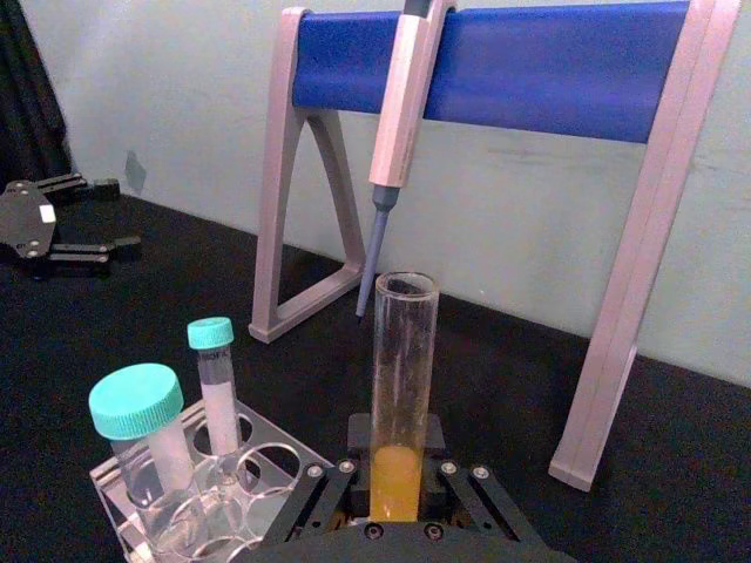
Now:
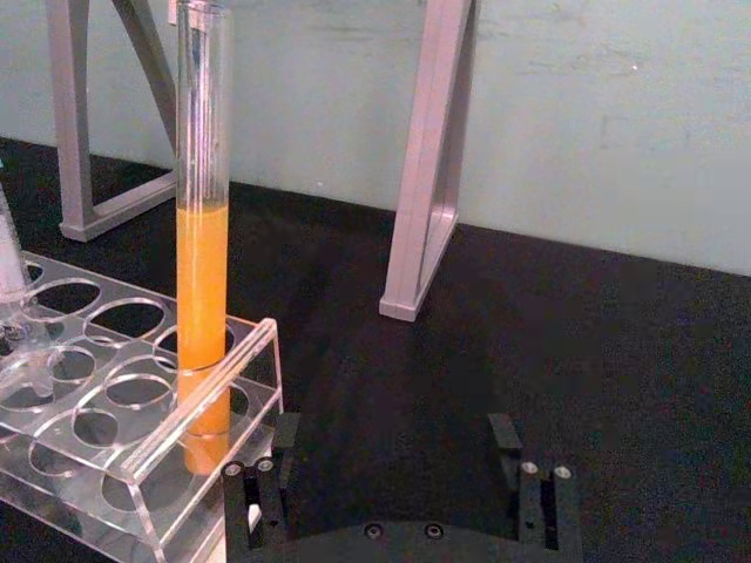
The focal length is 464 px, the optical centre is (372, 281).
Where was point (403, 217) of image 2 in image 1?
[587, 383]
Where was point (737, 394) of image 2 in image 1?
out of view
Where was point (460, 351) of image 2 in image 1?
[647, 546]
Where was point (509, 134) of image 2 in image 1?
[710, 270]
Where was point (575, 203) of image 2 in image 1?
out of view
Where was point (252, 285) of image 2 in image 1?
hidden
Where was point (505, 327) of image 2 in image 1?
[704, 520]
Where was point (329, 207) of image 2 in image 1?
[490, 318]
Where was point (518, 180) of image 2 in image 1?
[716, 318]
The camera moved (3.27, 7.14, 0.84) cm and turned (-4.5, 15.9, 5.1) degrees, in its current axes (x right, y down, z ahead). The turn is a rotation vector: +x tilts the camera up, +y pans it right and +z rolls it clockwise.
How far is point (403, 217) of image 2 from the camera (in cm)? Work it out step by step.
In image 1: (587, 383)
Lens distortion: small
Without the rotation = (587, 383) rotated by (4.5, -15.9, -5.1) degrees = (449, 326)
Disparity in y = 326 - 217 = 109 px
Pixels from centre = 326 - 281 = 45 px
Depth = (focal length · move down - pixels from centre · move ahead) / disparity = (464 · 7.14 - 45 · 0.84) / 109 = (3312.96 - 37.8) / 109 = 3275.16 / 109 = 30.0 cm
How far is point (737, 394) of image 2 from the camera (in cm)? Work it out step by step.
In image 1: out of view, so can't triangulate
Depth by eye ≈ 27.6 cm
